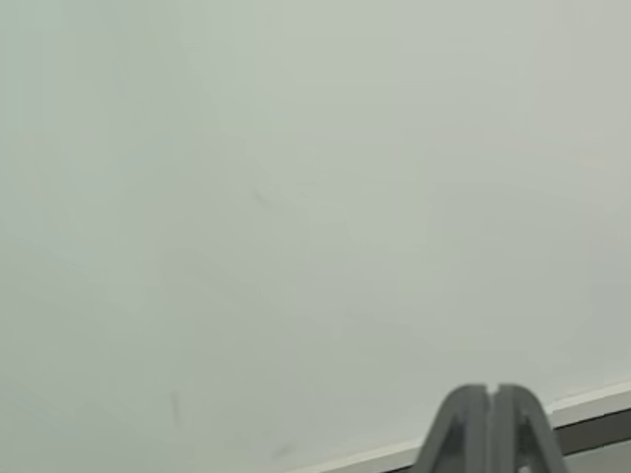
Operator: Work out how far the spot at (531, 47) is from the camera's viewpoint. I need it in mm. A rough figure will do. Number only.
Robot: 628
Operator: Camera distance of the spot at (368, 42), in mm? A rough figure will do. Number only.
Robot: 662
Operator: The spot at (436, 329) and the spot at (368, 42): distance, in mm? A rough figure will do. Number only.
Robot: 272
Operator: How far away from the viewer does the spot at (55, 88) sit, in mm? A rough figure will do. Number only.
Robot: 748
